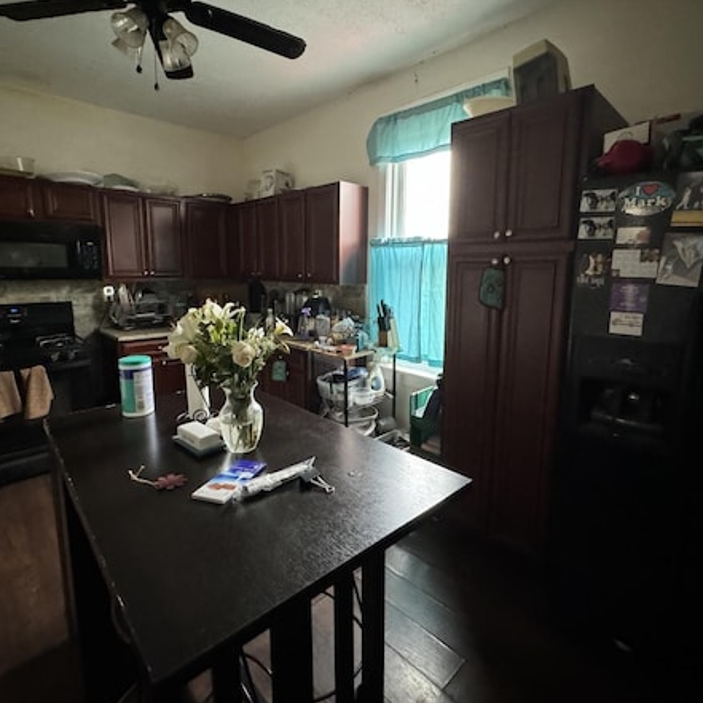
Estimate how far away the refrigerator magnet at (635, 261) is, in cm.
139.6
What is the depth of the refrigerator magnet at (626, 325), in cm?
141.8
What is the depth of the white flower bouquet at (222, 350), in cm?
118.2
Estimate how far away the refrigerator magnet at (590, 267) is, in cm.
149.8
